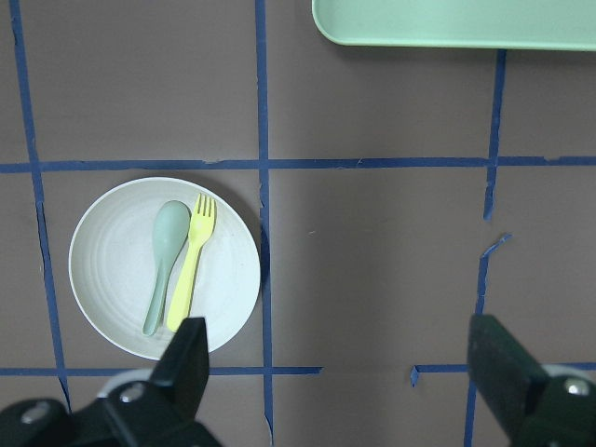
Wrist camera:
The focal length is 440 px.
Depth-wise, along the approach, the spoon @ (x=172, y=219) lies in front of the fingers by 11.5 inches.
The approach depth from the fingertips to the plate @ (x=110, y=255) is about 11.8 inches.
The lateral offset of the plate @ (x=110, y=255) from the gripper fingertips is 9.0 inches to the left.
